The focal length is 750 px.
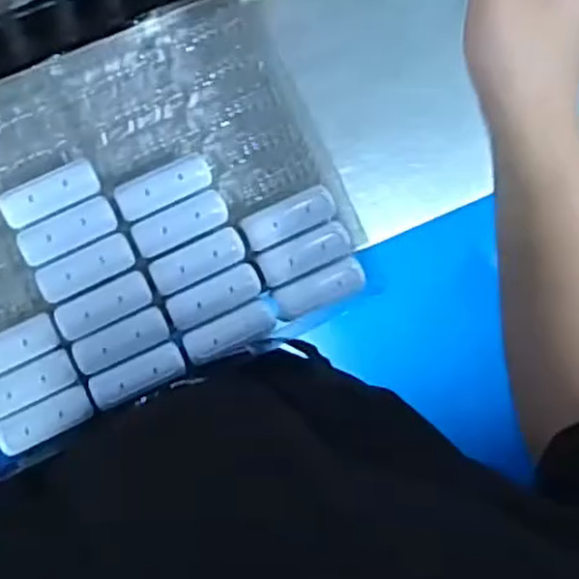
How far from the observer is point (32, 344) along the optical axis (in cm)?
55.9

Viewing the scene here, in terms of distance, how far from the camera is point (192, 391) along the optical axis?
590 millimetres

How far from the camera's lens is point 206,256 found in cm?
58.6

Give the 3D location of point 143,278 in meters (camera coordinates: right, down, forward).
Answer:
(-0.116, -0.009, 0.582)

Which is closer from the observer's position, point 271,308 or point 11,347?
point 11,347

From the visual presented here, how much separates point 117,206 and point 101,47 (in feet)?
0.451

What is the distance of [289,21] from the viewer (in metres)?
0.670

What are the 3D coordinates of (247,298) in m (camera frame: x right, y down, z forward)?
(-0.035, 0.007, 0.602)

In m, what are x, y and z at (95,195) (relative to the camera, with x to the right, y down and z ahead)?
(-0.150, -0.072, 0.562)

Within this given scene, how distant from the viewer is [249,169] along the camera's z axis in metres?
0.598

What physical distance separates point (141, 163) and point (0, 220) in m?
0.118

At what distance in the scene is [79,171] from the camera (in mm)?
564

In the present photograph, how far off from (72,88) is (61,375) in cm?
23.0

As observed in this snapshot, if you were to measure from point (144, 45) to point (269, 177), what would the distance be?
0.489 feet

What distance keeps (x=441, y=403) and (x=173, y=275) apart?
28.4 centimetres

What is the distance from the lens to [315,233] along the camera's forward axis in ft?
1.986

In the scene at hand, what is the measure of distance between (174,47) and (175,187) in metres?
0.120

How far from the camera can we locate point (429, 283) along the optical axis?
703 millimetres

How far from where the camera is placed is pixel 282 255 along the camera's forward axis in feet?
1.975
